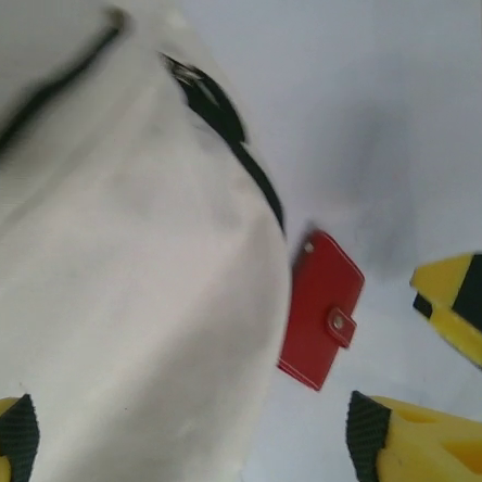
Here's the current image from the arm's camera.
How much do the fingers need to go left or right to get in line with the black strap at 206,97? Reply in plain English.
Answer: Estimate: 0.9 centimetres right.
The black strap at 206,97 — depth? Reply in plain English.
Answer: 21.5 centimetres or so.
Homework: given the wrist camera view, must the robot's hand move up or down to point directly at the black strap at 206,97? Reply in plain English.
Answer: Go up to aim at the black strap at 206,97.
